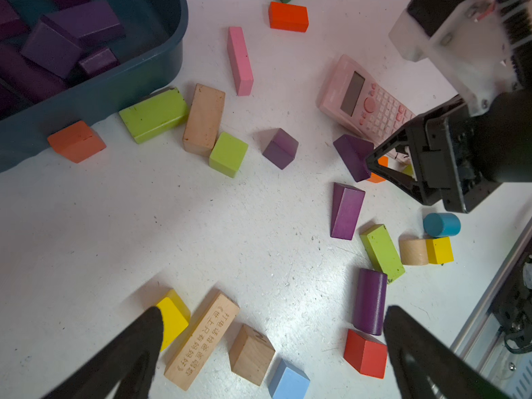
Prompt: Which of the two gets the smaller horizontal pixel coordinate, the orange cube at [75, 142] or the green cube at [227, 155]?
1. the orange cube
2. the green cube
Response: 1.

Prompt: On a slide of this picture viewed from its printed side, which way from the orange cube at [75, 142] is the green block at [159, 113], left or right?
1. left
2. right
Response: 2.

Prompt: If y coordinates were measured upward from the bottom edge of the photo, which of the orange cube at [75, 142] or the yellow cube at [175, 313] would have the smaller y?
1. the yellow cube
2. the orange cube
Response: 1.

